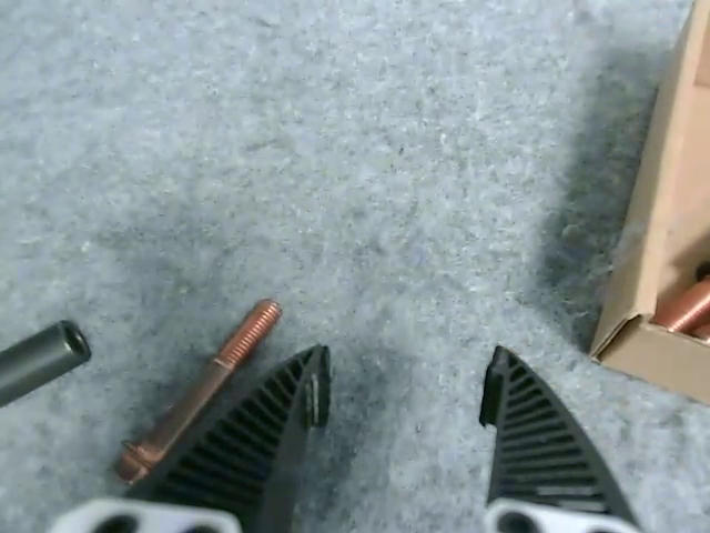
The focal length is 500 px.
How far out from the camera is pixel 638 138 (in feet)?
0.69

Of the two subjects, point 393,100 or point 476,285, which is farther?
point 393,100

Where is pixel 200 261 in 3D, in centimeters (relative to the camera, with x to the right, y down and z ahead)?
(-6.6, -0.2, 19.6)

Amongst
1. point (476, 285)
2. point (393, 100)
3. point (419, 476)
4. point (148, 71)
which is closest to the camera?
point (419, 476)

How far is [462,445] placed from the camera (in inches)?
6.10

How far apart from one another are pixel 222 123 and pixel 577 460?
0.677 feet

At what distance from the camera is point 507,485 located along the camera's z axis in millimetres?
79

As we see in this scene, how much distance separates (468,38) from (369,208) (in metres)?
0.11

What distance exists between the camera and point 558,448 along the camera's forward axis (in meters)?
0.09

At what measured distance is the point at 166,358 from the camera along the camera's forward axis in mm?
177

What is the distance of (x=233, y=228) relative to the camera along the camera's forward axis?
203mm

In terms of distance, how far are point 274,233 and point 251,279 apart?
21mm

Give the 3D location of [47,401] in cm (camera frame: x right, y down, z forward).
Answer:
(-11.1, 4.7, 17.3)

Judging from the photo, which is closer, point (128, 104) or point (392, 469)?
point (392, 469)

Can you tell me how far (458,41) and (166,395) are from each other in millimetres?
208

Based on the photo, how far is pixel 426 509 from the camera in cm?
14.7

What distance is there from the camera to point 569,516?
0.07m
